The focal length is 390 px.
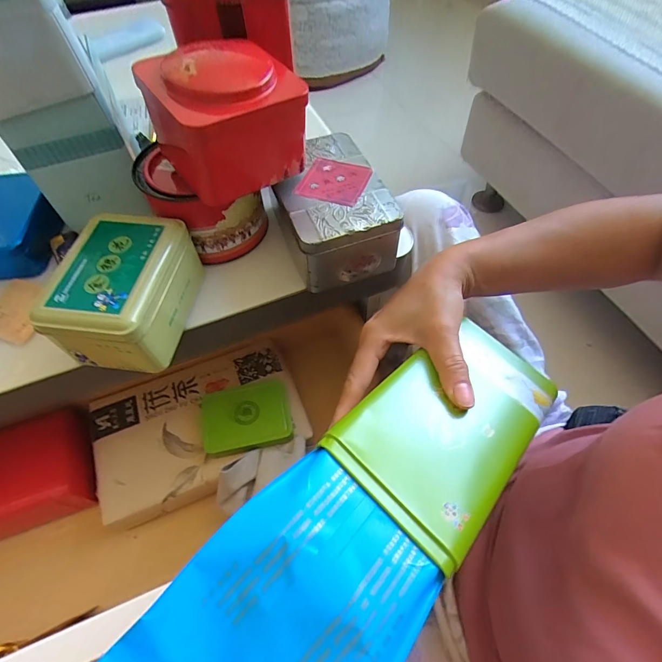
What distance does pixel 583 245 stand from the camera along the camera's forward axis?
315 mm

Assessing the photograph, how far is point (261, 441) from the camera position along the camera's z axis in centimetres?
42.6

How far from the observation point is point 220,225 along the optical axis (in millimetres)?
329

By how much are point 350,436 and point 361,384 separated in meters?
0.07

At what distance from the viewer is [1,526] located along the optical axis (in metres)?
0.41

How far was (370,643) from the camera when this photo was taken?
0.557ft

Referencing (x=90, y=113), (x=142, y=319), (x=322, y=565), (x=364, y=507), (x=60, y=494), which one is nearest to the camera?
(x=322, y=565)

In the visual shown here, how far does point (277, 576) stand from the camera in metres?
0.18

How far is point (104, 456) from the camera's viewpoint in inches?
16.94

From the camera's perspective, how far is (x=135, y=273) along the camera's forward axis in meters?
0.28

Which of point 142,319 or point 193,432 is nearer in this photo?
point 142,319

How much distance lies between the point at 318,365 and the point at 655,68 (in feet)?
2.29

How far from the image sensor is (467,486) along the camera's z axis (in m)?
0.23

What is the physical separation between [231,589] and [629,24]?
1.04 meters

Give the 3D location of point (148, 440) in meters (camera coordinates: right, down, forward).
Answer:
(-0.203, 0.123, 0.438)

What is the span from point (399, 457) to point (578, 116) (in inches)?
29.51

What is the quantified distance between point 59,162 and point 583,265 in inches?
17.38

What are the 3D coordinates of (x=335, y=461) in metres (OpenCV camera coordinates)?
(0.003, 0.072, 0.216)

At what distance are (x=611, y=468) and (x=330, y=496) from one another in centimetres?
16.5

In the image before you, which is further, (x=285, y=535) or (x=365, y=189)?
(x=365, y=189)

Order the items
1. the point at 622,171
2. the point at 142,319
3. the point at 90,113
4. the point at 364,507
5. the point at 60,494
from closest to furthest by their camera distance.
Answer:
1. the point at 364,507
2. the point at 142,319
3. the point at 90,113
4. the point at 60,494
5. the point at 622,171

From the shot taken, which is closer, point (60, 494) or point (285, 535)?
point (285, 535)

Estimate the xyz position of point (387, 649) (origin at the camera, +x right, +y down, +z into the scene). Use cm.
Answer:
(2.5, 13.8, 17.1)
